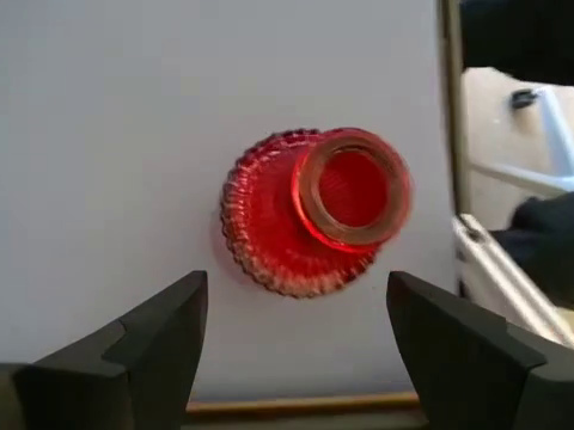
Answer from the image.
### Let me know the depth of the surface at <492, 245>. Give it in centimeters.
22.8 cm

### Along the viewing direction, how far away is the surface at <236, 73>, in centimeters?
22.1 cm

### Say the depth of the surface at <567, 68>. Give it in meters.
0.760 m

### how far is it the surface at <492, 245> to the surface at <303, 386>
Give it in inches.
5.2 in

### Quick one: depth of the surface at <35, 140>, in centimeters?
19.0 cm

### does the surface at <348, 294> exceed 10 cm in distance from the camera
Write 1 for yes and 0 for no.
1

